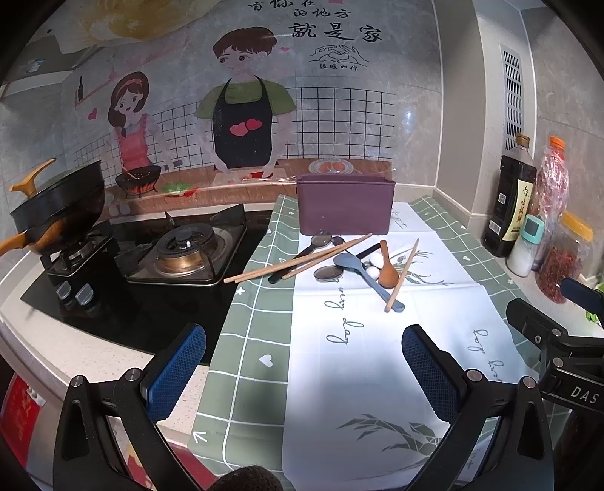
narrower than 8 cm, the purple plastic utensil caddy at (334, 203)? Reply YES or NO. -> NO
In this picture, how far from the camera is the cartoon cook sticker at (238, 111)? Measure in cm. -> Depth: 50.2 cm.
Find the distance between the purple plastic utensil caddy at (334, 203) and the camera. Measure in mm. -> Roughly 418 mm.
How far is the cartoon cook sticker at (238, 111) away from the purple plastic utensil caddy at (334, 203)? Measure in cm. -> 36.7 cm or so.
